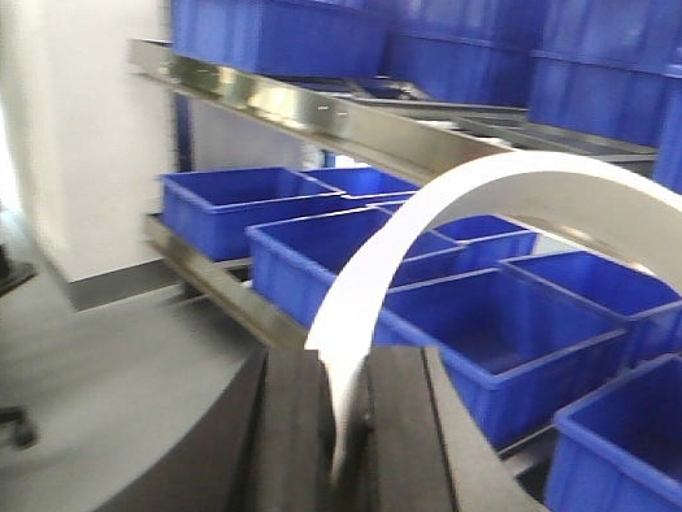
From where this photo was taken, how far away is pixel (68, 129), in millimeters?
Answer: 1967
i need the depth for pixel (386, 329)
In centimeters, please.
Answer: 123.0
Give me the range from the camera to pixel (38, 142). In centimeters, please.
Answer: 211.3
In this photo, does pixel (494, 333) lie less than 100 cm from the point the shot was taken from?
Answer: No
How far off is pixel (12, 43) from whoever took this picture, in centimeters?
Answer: 213.7
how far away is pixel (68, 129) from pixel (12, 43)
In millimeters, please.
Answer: 458
